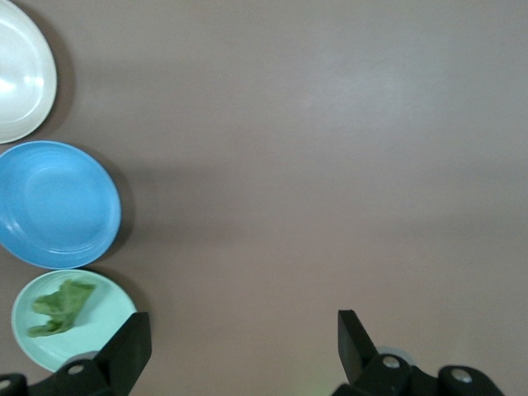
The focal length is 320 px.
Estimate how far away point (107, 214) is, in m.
0.486
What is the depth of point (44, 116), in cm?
44.8
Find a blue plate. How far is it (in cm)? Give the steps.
Pixel: (59, 198)
Edge pixels: (60, 143), (60, 268)
Size in the image = 268 - 143 = 125 px
Actual size ≈ 19.4 cm
Depth = focal length * actual size / size in the image = 320 * 19.4 / 125 = 49.7 cm
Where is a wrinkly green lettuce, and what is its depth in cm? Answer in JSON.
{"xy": [63, 304], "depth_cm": 49.5}
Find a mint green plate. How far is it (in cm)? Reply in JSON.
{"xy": [109, 307], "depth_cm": 52.9}
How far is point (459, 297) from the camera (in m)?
0.569
